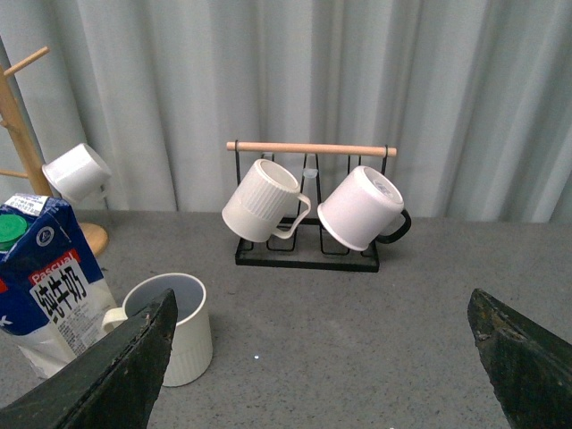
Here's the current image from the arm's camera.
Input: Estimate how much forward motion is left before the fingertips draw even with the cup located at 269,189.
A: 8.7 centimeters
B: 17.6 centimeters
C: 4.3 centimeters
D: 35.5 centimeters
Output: D: 35.5 centimeters
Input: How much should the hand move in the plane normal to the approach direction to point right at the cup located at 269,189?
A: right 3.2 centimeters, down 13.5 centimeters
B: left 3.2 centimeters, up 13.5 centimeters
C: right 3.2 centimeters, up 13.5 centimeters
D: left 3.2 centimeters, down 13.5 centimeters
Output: D: left 3.2 centimeters, down 13.5 centimeters
